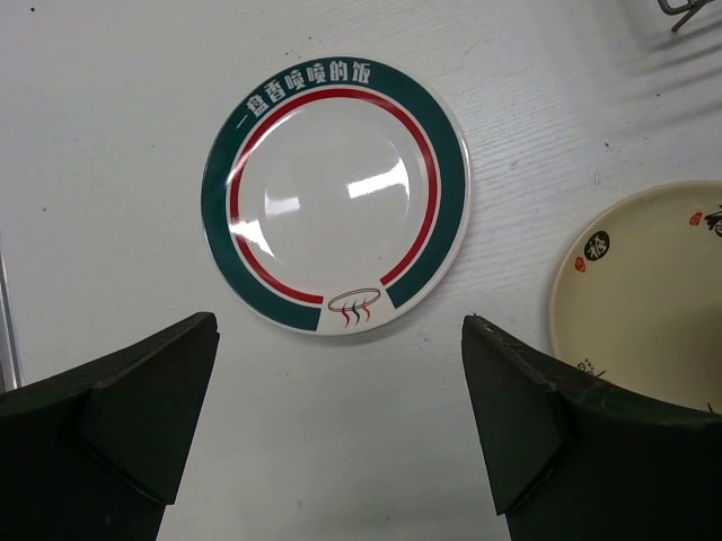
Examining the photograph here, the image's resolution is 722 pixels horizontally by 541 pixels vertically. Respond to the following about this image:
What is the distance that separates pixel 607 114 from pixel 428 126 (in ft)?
0.36

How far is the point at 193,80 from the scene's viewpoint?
0.34 metres

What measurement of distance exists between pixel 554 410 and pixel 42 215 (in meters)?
0.42

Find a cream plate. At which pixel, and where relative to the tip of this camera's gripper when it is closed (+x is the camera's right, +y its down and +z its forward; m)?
(643, 293), offset (0.175, -0.006, 0.107)

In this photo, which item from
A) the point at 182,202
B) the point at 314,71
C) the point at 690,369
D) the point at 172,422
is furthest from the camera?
the point at 182,202

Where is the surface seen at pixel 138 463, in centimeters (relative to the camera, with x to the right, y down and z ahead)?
(-4.8, 4.2, 9.7)

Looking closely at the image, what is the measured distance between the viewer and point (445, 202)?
270mm

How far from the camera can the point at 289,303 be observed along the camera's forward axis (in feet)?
0.95

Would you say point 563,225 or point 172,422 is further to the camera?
point 563,225

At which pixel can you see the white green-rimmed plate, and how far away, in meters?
[335,194], 0.296 meters

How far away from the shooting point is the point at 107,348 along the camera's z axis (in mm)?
342

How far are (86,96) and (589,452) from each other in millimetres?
428

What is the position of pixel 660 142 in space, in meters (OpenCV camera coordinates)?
(0.182, -0.078, 0.259)

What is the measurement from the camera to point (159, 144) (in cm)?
34.1

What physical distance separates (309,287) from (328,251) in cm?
2.7

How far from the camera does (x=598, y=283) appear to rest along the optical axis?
260mm

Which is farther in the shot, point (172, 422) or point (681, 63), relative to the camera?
point (681, 63)

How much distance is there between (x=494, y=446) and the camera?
0.375 feet

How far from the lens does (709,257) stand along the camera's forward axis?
24.9 centimetres
